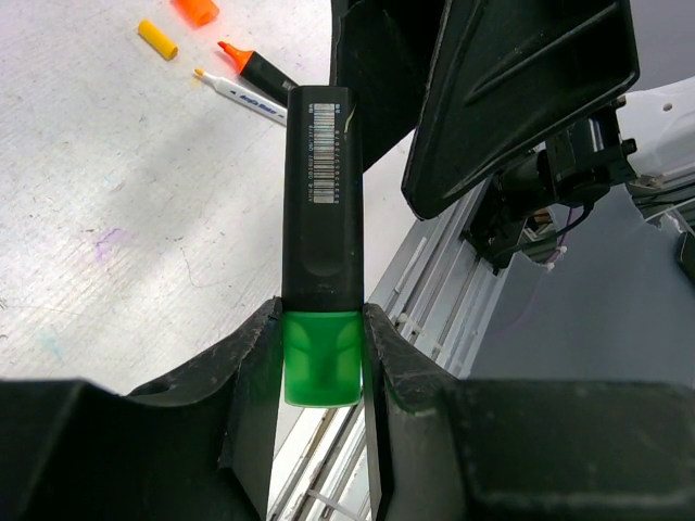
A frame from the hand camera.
What's the extra depth of point column 594, row 368 beyond point column 326, row 28 in cm?
9.7 cm

distance from camera to point column 150, row 255 in cm?
30.2 cm

How much distance separates the camera from point column 519, row 340 in cm?
48.0 cm

